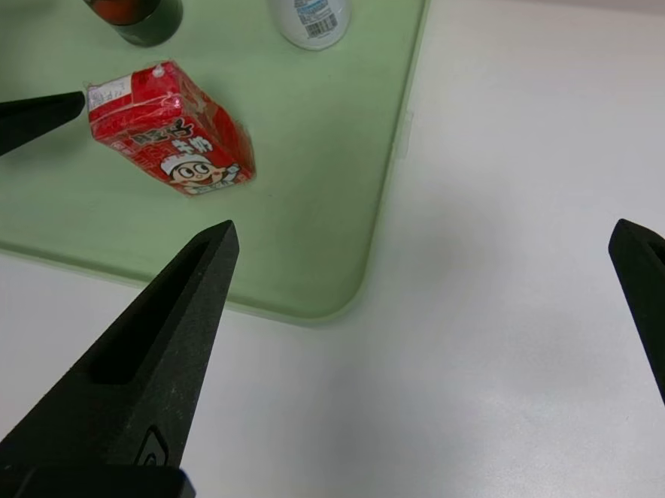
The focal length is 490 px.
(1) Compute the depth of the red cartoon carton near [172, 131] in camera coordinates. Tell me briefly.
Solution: The red cartoon carton near [172, 131] appears at a camera distance of 0.248 metres.
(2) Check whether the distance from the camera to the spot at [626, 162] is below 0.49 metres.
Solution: yes
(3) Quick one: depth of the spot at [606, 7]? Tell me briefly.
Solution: The z-distance from the camera to the spot at [606, 7] is 0.287 metres.
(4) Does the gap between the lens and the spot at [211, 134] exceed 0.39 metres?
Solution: no
